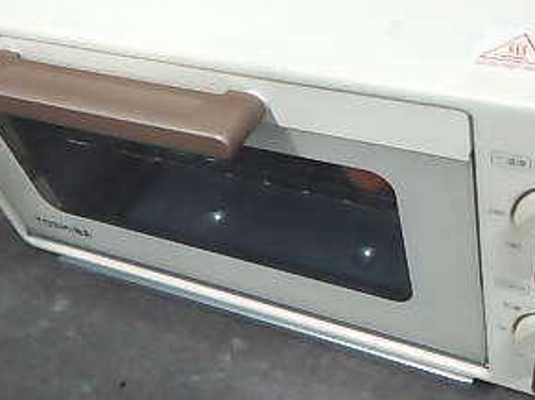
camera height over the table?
Roughly 0.382 m.
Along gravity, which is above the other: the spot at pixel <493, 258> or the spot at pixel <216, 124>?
The spot at pixel <216, 124>.
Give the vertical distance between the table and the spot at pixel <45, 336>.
Roughly 0.000 m.
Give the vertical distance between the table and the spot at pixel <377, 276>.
Roughly 0.077 m.
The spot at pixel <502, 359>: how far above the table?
Roughly 0.050 m.
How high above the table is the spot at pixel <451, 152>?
Roughly 0.178 m.
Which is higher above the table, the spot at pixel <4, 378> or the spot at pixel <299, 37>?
The spot at pixel <299, 37>.
